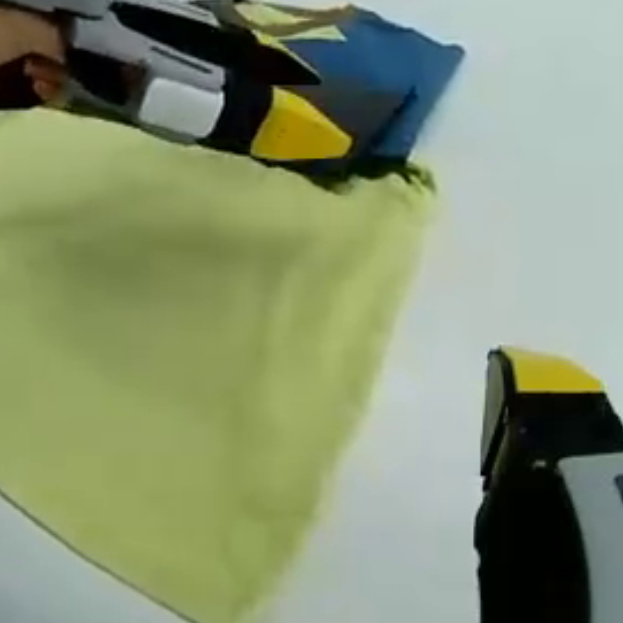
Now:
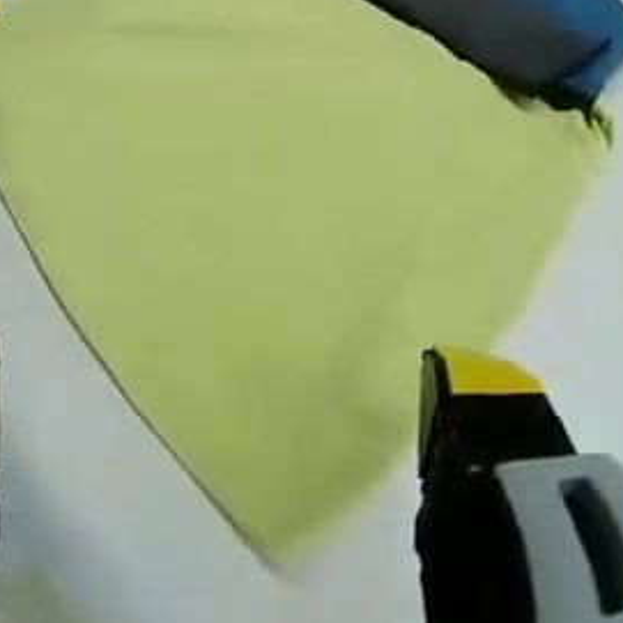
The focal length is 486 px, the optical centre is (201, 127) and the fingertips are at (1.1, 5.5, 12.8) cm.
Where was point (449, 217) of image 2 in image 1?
[288, 320]
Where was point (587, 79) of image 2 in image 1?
[396, 139]
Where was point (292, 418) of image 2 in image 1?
[206, 525]
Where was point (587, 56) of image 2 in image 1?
[392, 116]
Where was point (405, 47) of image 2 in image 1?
[221, 172]
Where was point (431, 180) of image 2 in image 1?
[264, 293]
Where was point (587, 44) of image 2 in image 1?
[391, 103]
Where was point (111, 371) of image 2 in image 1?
[48, 526]
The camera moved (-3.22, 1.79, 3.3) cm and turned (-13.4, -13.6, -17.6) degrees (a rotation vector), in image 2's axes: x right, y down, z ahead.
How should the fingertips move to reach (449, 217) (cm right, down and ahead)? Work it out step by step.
Match in image 1: (288, 320)
Lens distortion: too large to triangulate
Depth by eye ≈ 17.2 cm
Right of the camera ≈ 9.8 cm
Down from the camera ≈ 3.6 cm
Offset = (right, down, depth) - fingertips = (9.8, 3.6, 17.2) - (1.1, 5.5, 12.8) = (8.7, -1.9, 4.4) cm
If I closed now, would that point be between the fingertips? no
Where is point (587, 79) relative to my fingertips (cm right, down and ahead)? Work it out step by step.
Match in image 1: (396, 139)
Lens distortion: too large to triangulate
Depth by eye ≈ 20.0 cm
Right of the camera ≈ 20.8 cm
Down from the camera ≈ -2.6 cm
Offset = (right, down, depth) - fingertips = (20.8, -2.6, 20.0) - (1.1, 5.5, 12.8) = (19.7, -8.1, 7.2) cm
If I closed now, would that point be between the fingertips? no
